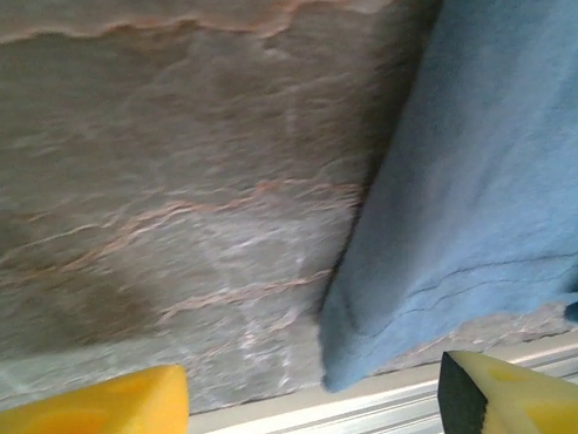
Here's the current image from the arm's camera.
Tell me the distance from the viewpoint to point (296, 90). In centimeters, please. No need to be exact. Return JSON.
=> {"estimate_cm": 7}
Give me the range from the camera to point (68, 330). In centimeters, please. No need to be exact. Return JSON.
=> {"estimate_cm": 9}
Now determine: point (269, 100) or point (430, 250), which is farther from the camera? Return JSON.
=> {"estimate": "point (430, 250)"}
Does the gap between the lens and point (266, 221) exceed 20 cm? Return JSON.
=> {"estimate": false}
depth from camera for point (507, 203)
In centimeters, please. No need to be exact. Return JSON.
=> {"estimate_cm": 10}
Looking at this photo, what's the depth of point (79, 291), in centimeters? No need to be exact. Return JSON.
=> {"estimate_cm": 9}
Calculate the distance from point (266, 221) to point (269, 100). In centimeters, please. No need to be exact. Return JSON.
=> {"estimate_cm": 3}
How far would I have to move to get from point (296, 90) to point (507, 203) in a straight line, in centimeters? No need to be exact. Return JSON.
=> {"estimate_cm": 6}
